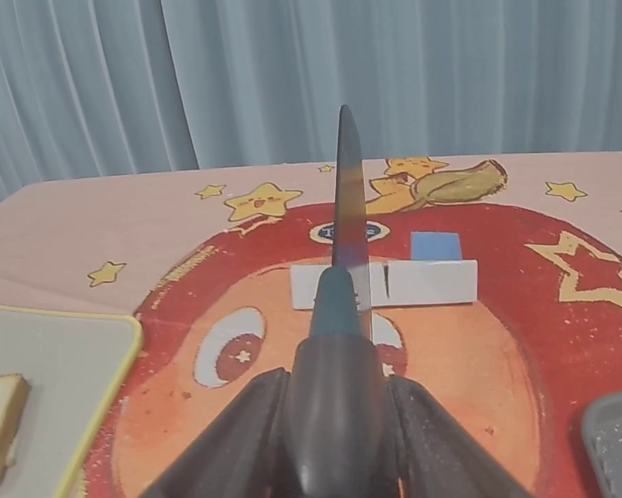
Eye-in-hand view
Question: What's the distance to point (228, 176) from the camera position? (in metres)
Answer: About 0.448 metres.

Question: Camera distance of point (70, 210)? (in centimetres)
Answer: About 44.0 centimetres.

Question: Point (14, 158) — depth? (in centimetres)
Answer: About 131.4 centimetres.

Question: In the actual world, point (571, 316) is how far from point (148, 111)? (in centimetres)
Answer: About 111.9 centimetres.

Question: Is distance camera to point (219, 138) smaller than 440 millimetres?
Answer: No.

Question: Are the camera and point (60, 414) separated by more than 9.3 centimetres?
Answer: Yes.

